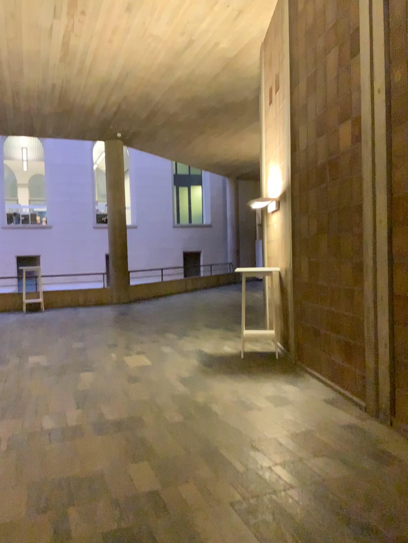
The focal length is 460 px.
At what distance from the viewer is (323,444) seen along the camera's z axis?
10.8 feet

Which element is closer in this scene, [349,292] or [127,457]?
[127,457]

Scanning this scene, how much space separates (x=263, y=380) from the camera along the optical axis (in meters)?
4.90

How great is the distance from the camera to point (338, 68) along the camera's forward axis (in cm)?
420

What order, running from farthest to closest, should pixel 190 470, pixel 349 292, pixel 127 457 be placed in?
pixel 349 292, pixel 127 457, pixel 190 470

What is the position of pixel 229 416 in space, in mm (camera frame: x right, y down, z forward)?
(210, 1224, 3881)

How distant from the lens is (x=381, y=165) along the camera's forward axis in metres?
3.61

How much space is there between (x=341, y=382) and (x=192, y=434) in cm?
171

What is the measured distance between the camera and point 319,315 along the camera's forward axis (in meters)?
4.96

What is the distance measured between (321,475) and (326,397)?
1.52 m

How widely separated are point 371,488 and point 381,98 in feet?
9.04

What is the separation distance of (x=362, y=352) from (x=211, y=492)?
195cm

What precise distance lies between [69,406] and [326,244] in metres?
2.95

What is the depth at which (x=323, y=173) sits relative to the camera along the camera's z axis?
4698 millimetres

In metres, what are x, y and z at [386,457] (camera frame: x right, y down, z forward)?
(1.21, 1.24, 3.08)

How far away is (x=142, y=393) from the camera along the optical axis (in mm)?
4533

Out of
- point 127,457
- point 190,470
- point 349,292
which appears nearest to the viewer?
point 190,470

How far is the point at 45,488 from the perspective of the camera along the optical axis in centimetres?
278

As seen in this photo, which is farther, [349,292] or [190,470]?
[349,292]

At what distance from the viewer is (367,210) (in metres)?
3.80

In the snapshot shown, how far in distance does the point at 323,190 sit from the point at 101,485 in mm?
3416

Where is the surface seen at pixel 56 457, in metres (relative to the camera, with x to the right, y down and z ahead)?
(-1.01, 1.28, 3.17)
